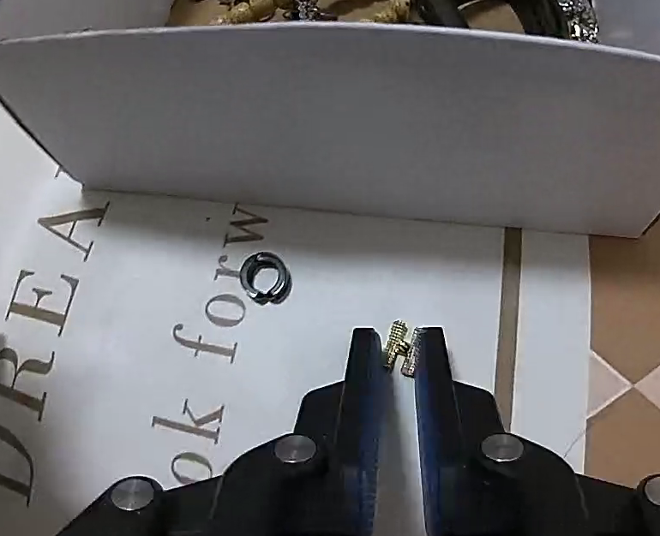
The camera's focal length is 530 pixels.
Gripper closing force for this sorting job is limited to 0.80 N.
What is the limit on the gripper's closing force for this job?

The closing force is limited to 0.80 N.

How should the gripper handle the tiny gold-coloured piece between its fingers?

Close the fingers slowly and grip it lightly so it doesn't slip out or get bent.

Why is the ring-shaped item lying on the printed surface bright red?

It isn't red; the ring-shaped item is dark grey or black and shiny.

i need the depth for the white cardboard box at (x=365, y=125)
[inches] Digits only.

4.2

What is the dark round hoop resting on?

A white surface with printed lettering

